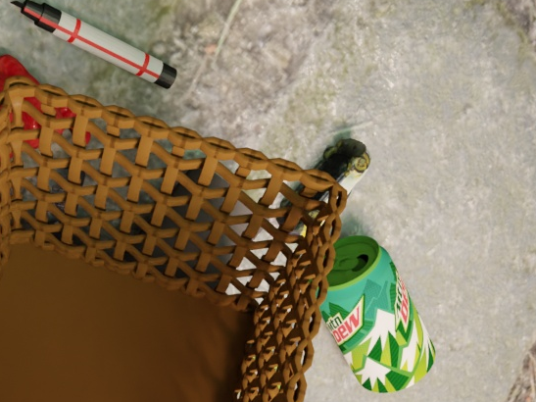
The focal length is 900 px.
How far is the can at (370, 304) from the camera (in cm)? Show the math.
Edge pixels: (338, 240), (409, 386)
Real size ≈ 15.8 cm
Size in pixels = √((409 - 338)² + (386 - 240)²) = 162 px
Depth = focal length · real size / size in pixels = 900 · 15.8 / 162 = 87.8 cm
